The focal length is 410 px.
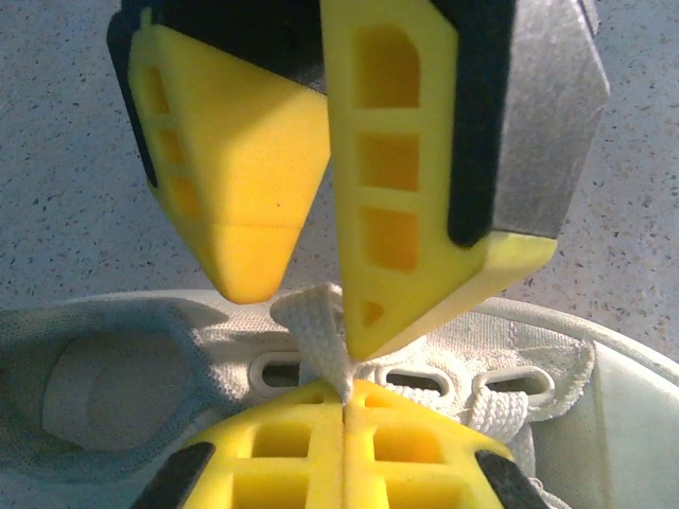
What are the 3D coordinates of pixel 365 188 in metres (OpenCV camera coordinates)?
(0.004, -0.010, 0.061)

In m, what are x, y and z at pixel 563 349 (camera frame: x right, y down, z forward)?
(0.067, 0.029, 0.123)

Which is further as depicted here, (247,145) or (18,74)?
(18,74)

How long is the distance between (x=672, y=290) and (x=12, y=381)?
0.244 metres

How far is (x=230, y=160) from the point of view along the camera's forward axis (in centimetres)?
9.4

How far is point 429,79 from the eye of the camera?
4.9 centimetres

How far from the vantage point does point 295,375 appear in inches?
4.08

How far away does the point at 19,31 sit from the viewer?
1.014ft

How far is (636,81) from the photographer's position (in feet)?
0.672

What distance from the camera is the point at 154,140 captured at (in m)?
0.094

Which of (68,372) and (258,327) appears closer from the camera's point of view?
(258,327)

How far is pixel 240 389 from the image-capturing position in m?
0.096

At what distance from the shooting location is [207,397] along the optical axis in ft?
0.322

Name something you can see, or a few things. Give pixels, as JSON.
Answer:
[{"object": "lace", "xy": [318, 323]}]

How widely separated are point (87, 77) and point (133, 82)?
0.777 feet

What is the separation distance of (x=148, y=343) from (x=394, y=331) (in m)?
0.133

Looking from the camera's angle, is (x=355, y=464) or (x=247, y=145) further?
(x=247, y=145)

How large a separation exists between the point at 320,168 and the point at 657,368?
4.42 inches
